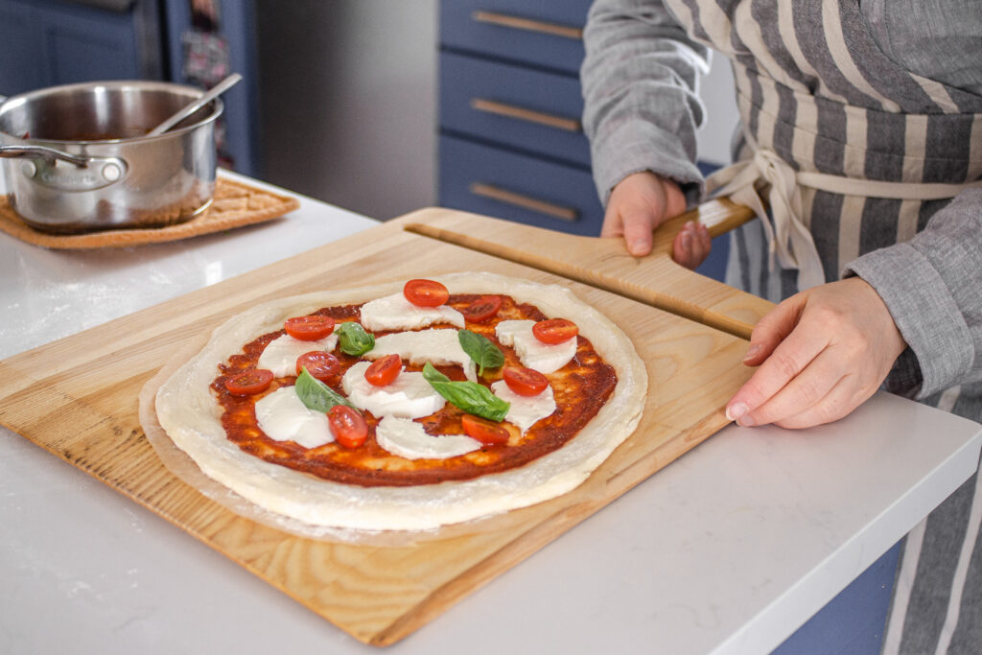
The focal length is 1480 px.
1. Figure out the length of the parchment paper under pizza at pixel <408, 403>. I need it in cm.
30.0 cm
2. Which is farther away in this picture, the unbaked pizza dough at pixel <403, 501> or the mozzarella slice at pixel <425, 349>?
the mozzarella slice
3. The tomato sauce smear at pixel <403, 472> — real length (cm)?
23.3 cm
